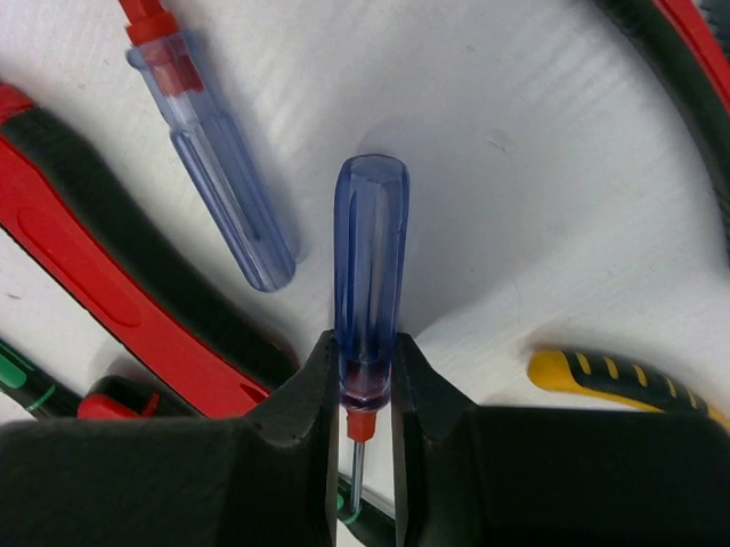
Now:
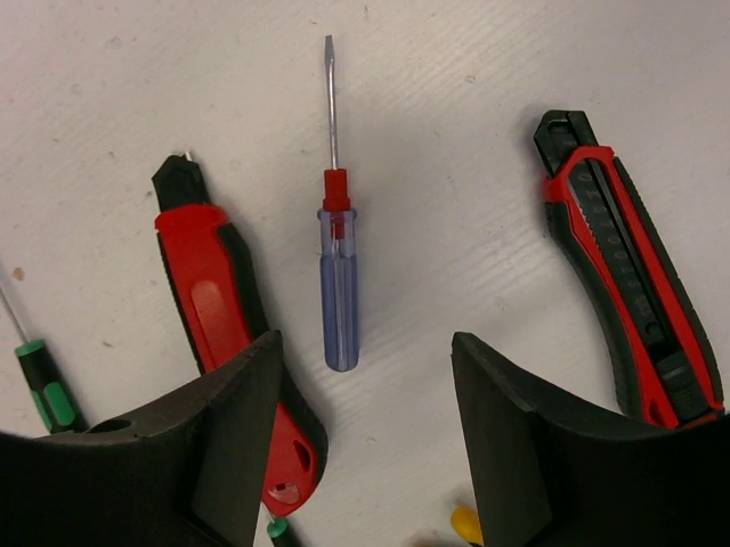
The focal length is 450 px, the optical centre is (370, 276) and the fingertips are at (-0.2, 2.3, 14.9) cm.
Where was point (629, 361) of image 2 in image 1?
out of view
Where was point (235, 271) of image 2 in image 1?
[58, 183]
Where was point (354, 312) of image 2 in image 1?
[267, 207]
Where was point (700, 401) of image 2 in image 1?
out of view
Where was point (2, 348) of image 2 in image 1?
out of view
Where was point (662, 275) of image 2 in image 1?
out of view
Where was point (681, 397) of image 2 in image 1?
out of view
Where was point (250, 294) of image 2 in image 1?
[104, 210]
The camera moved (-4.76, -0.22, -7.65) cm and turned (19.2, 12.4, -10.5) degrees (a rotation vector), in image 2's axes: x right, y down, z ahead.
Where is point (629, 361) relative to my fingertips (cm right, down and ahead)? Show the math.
Same point in image 1: out of view, so can't triangulate
Depth by eye ≈ 18.5 cm
Right of the camera ≈ 10.8 cm
Down from the camera ≈ 3.5 cm
Offset = (right, down, depth) − fingertips = (10.8, 3.5, 18.5) − (-0.2, 2.3, 14.9) = (11.0, 1.2, 3.6) cm
Is that point where the fingertips would close? no
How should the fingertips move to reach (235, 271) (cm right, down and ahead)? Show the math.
Same point in image 1: (58, 183)
Lens distortion: small
With the camera's turn undone = (58, 183) rotated by (-19.2, -12.4, 10.5) degrees = (-84, 258)
Disparity in x = -84 − 235 = -319 px
Pixels from centre = -84 − 370 = -454 px
Depth = (focal length × move right − pixels from centre × move ahead) / disparity = (450 × (-4.76) − (-454) × (-7.65)) / (-319) = (-2142 − 3473.1) / (-319) = -5615.1 / (-319) = 17.6 cm
Right of the camera = (x − centre x) × depth / focal length = (235 − 370) × 17.6 / 450 = -5.3 cm
Down from the camera = (y − centre y) × depth / focal length = (271 − 276) × 17.6 / 450 = -0.2 cm
Offset = (right, down, depth) − fingertips = (-5.3, -0.2, 17.6) − (-0.2, 2.3, 14.9) = (-5.1, -2.5, 2.7) cm
Is that point where the fingertips would close? no
